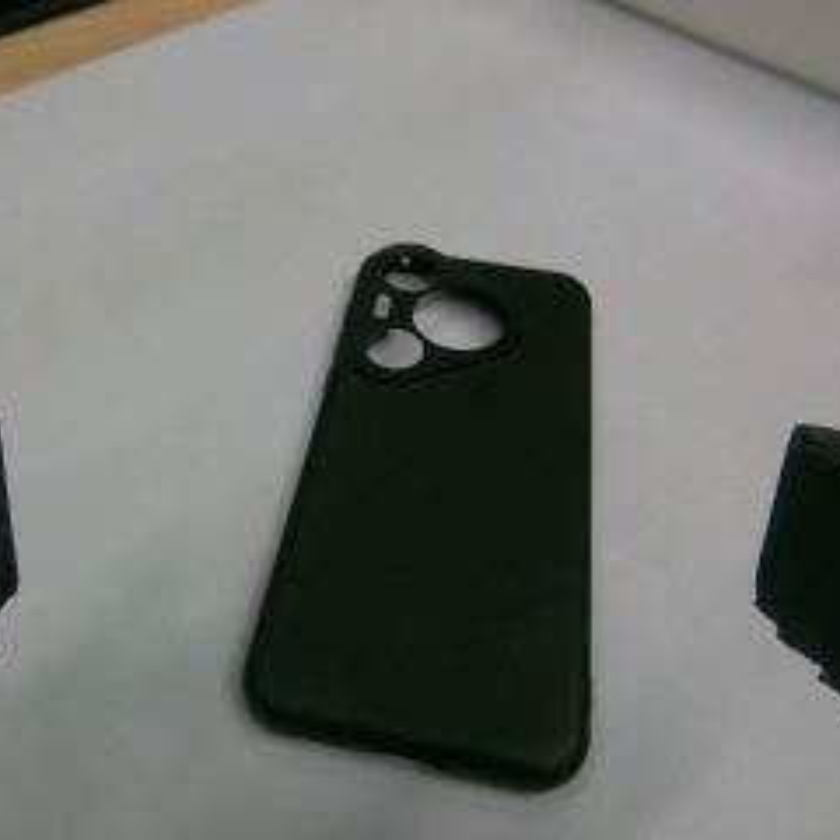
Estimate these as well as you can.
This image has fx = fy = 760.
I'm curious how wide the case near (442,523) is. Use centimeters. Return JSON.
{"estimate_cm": 7.5}

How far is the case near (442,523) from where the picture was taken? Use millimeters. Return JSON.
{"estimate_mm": 195}

